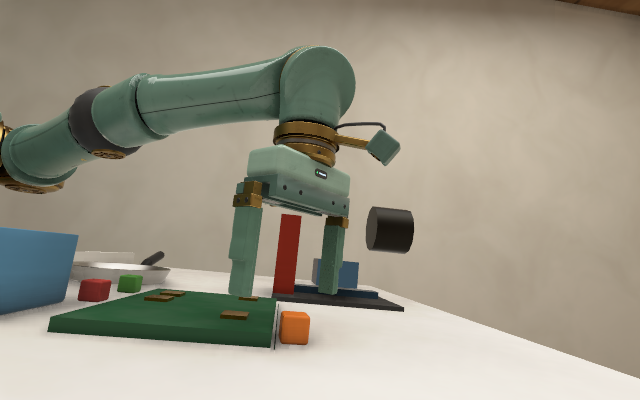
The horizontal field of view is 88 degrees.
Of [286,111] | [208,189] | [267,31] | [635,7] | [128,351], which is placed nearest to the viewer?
[128,351]

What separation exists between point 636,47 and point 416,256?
210.7 cm

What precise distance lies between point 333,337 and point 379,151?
0.20 metres

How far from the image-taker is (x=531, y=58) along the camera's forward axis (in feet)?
6.93

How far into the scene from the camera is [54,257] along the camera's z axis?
1.191 feet

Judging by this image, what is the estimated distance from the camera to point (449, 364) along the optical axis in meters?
0.29

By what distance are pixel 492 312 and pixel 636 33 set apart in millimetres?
2148

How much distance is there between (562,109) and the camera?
81.71 inches

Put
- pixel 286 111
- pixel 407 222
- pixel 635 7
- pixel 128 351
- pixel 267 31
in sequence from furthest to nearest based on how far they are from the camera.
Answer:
pixel 635 7 → pixel 267 31 → pixel 407 222 → pixel 286 111 → pixel 128 351

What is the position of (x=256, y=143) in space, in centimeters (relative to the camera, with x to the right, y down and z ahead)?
(-34.9, -31.0, 182.4)

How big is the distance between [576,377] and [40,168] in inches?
28.91

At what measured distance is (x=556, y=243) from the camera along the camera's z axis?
1.92 meters

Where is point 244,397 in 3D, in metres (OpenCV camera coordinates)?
(-0.042, 0.109, 0.183)

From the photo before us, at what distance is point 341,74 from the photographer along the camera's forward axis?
337mm

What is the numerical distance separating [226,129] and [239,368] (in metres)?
1.73

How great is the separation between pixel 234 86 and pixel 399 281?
1.63 meters

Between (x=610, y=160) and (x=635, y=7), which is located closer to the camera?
(x=610, y=160)

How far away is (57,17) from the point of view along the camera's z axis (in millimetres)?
1818

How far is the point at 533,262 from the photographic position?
1887 millimetres

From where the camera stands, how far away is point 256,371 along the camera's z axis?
0.23 metres

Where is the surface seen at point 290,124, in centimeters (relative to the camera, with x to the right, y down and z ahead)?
(-2.8, -7.2, 31.8)

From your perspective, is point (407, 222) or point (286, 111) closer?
point (286, 111)

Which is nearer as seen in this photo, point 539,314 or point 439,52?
point 539,314
